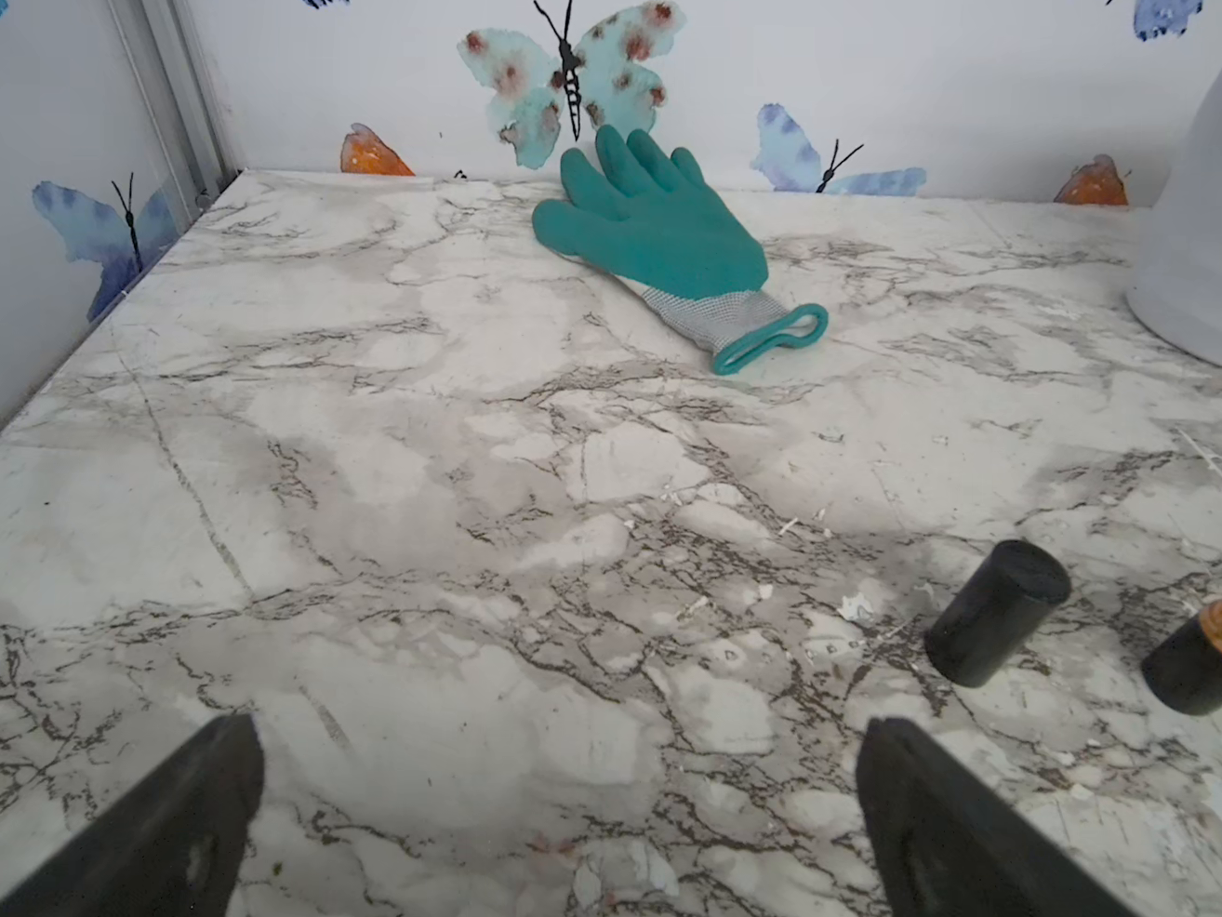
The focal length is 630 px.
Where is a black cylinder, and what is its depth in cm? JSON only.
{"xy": [1020, 583], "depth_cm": 17.0}
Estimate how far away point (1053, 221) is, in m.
0.421
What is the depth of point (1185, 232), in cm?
28.7
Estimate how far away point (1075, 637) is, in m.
0.210
